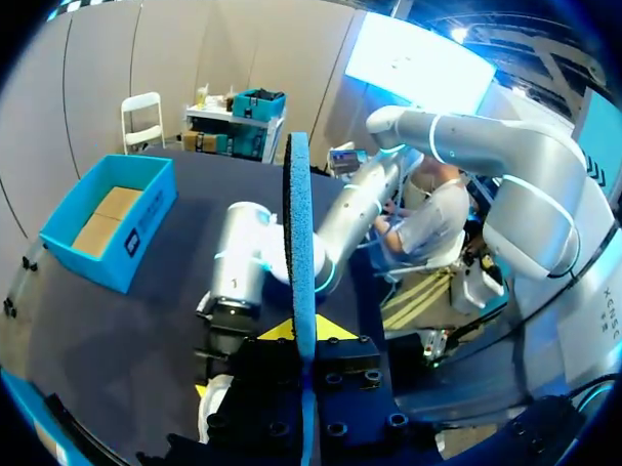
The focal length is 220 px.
(1) Nearer to camera: point column 345, row 245, or point column 367, row 405?
Solution: Point column 367, row 405.
(2) I'm trying to tell which is farther from the camera, point column 440, row 261 or point column 225, row 369.
Solution: Point column 440, row 261.
(3) What's the depth of point column 159, row 177 in this frame?
Solution: Roughly 45.9 cm.
(4) depth from camera for point column 356, row 140
Solution: Roughly 194.4 cm.
(5) For this image, determine the depth of point column 465, row 89.
Solution: Roughly 94.9 cm.
(6) Estimate the true distance between point column 367, row 405 and point column 225, row 369.
Solution: Roughly 40.0 cm.
